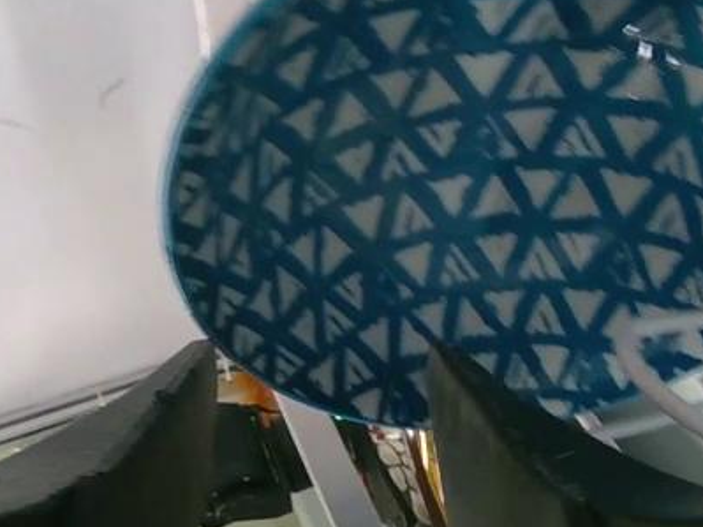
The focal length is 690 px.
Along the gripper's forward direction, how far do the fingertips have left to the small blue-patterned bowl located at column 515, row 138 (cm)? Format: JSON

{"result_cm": 3.9}

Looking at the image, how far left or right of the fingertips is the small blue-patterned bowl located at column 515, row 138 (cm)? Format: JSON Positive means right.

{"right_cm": 4.3}

